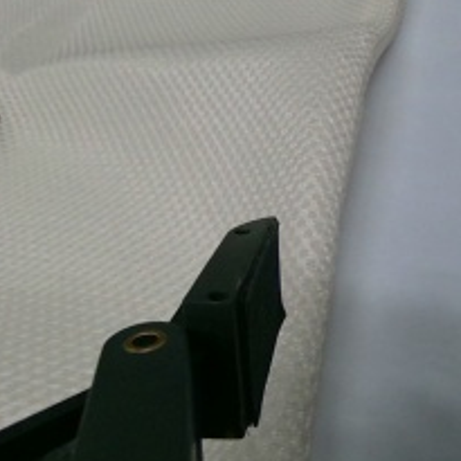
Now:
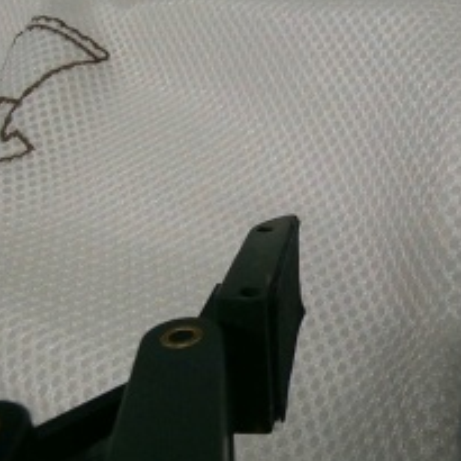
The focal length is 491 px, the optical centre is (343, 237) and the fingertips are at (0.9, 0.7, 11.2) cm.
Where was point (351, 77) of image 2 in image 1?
[221, 117]
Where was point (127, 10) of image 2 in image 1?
[18, 75]
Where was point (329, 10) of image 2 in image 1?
[201, 61]
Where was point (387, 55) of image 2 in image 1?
[251, 94]
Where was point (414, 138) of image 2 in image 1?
[274, 164]
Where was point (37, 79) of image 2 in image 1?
out of view
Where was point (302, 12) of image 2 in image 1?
[177, 65]
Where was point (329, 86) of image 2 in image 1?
[201, 127]
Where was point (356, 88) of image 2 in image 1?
[225, 127]
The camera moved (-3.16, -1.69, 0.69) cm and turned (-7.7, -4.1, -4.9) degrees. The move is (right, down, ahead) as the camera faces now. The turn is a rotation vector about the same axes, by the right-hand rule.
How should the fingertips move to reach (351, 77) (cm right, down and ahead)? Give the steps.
Same point in image 1: (221, 117)
Lens distortion: small
Corrected for the turn = (221, 117) rotated by (7.7, 4.1, 4.9) degrees = (267, 38)
Shift in x = 267 - 351 = -84 px
Pixels from centre = 267 - 343 = -76 px
Depth = (focal length × move right - pixels from centre × move ahead) / shift = (491 × (-3.16) - (-76) × 0.69) / (-84) = (-1551.56 - (-52.44)) / (-84) = -1499.12 / (-84) = 17.8 cm
Right of the camera = (x - centre x) × depth / focal length = (351 - 343) × 17.8 / 491 = 0.3 cm
Down from the camera = (y - centre y) × depth / focal length = (77 - 237) × 17.8 / 491 = -5.8 cm
From the fingertips = (right, down, depth) - fingertips = (0.3, -5.8, 17.8) - (0.9, 0.7, 11.2) = (-0.6, -6.5, 6.6) cm
Would closing now pinch that exact spot? no
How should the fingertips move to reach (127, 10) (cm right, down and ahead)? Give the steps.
Same point in image 1: (18, 75)
Lens distortion: small
Corrected for the turn = (18, 75) rotated by (7.7, 4.1, 4.9) degrees = (67, -20)
Shift in x = 67 - 127 = -60 px
Pixels from centre = 67 - 343 = -276 px
Depth = (focal length × move right - pixels from centre × move ahead) / shift = (491 × (-3.16) - (-276) × 0.69) / (-60) = (-1551.56 - (-190.44)) / (-60) = -1361.12 / (-60) = 22.7 cm
Right of the camera ≈ -10.1 cm
Down from the camera ≈ -10.6 cm
From the fingertips = (right, down, depth) - fingertips = (-10.1, -10.6, 22.7) - (0.9, 0.7, 11.2) = (-11.0, -11.3, 11.5) cm
Would closing now pinch that exact spot? no
